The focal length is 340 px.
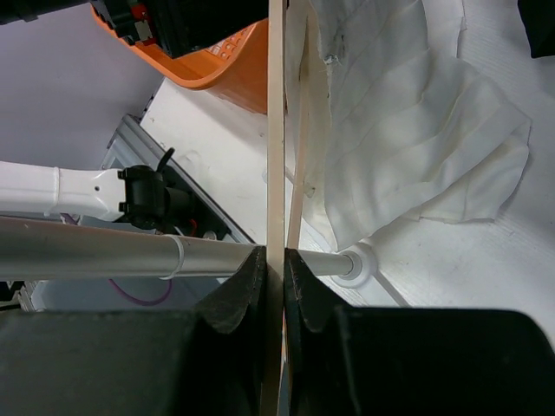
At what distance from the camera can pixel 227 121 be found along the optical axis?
1.940 feet

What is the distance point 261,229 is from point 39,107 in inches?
19.04

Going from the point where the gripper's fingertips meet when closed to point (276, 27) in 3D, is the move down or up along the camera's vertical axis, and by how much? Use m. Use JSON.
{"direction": "up", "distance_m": 0.098}

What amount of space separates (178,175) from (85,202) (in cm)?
20.7

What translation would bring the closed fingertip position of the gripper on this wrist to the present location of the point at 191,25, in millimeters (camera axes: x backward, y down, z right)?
(-22, -111, -40)

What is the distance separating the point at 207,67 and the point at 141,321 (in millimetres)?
639

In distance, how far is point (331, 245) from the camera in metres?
0.450

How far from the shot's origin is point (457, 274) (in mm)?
383

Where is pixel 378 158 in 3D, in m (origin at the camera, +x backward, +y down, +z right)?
(-0.412, -0.059, 0.124)

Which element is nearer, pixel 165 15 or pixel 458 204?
pixel 165 15

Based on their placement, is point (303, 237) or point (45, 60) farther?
point (45, 60)

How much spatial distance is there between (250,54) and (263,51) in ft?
0.068

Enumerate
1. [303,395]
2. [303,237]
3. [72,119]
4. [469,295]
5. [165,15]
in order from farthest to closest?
[72,119] > [303,237] > [469,295] > [165,15] > [303,395]

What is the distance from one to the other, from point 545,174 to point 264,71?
331 mm

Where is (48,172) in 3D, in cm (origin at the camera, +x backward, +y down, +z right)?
(-41.3, -4.3, -27.7)

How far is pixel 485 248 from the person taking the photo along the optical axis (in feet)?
1.220

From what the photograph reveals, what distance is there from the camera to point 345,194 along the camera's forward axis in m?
0.425

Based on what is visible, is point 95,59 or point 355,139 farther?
point 95,59

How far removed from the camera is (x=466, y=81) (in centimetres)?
40.1

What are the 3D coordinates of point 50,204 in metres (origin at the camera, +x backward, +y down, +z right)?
(-0.413, -0.002, -0.275)

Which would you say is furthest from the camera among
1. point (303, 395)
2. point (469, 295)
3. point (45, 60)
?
point (45, 60)

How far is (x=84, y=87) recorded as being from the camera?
2.160 feet

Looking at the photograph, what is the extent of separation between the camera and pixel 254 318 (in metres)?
0.074

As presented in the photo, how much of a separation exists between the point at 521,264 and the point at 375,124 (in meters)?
0.217

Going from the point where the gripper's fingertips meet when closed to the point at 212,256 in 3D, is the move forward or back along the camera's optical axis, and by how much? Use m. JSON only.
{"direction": "forward", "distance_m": 0.028}

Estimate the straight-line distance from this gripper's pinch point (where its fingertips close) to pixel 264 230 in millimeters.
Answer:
375

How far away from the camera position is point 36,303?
0.847 meters
